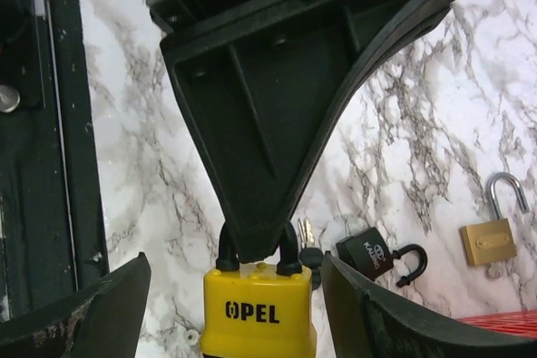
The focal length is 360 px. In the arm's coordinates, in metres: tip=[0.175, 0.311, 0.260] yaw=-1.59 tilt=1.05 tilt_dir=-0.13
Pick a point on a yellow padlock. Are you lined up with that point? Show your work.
Yellow padlock: at (256, 312)
Where the gripper would land if lowered vertically: (234, 265)
Gap right in the picture: about 0.007 m
Gap up in the picture: about -0.018 m
Picture right, in the arm's axes = (cos(yaw), sin(yaw)) = (cos(-1.59), sin(-1.59)) = (-0.019, -1.000)
Picture up, in the arm's axes = (-sin(yaw), cos(yaw)) = (1.000, -0.019)
Move = gap right * picture right + gap up * picture up = 0.007 * (-0.019, -1.000) + (-0.018) * (1.000, -0.019) = (-0.018, -0.007) m
New position = tip + move = (0.175, 0.311) + (-0.018, -0.007) = (0.157, 0.304) m
Distance to move = sqrt((-0.018)^2 + (-0.007)^2) = 0.019 m
Lined up (within 0.02 m)? 0.019 < 0.02, so yes
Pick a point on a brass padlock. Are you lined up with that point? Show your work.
Brass padlock: at (487, 239)
Where the gripper would land if lowered vertically: (234, 265)
Gap right in the picture: about 0.352 m
Gap up in the picture: about 0.039 m
Picture right, in the arm's axes = (cos(yaw), sin(yaw)) = (cos(-1.59), sin(-1.59)) = (-0.019, -1.000)
Picture up, in the arm's axes = (-sin(yaw), cos(yaw)) = (1.000, -0.019)
Move = gap right * picture right + gap up * picture up = 0.352 * (-0.019, -1.000) + 0.039 * (1.000, -0.019) = (0.032, -0.353) m
New position = tip + move = (0.175, 0.311) + (0.032, -0.353) = (0.207, -0.042) m
Distance to move = sqrt(0.032^2 + (-0.353)^2) = 0.354 m
Lined up (within 0.02 m)? 0.354 >= 0.02, so no
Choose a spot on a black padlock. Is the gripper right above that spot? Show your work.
Black padlock: at (369, 253)
Where the gripper would land if lowered vertically: (234, 265)
Gap right in the picture: about 0.186 m
Gap up in the picture: about 0.022 m
Picture right, in the arm's axes = (cos(yaw), sin(yaw)) = (cos(-1.59), sin(-1.59)) = (-0.019, -1.000)
Picture up, in the arm's axes = (-sin(yaw), cos(yaw)) = (1.000, -0.019)
Move = gap right * picture right + gap up * picture up = 0.186 * (-0.019, -1.000) + 0.022 * (1.000, -0.019) = (0.018, -0.186) m
New position = tip + move = (0.175, 0.311) + (0.018, -0.186) = (0.193, 0.125) m
Distance to move = sqrt(0.018^2 + (-0.186)^2) = 0.187 m
Lined up (within 0.02 m)? 0.187 >= 0.02, so no
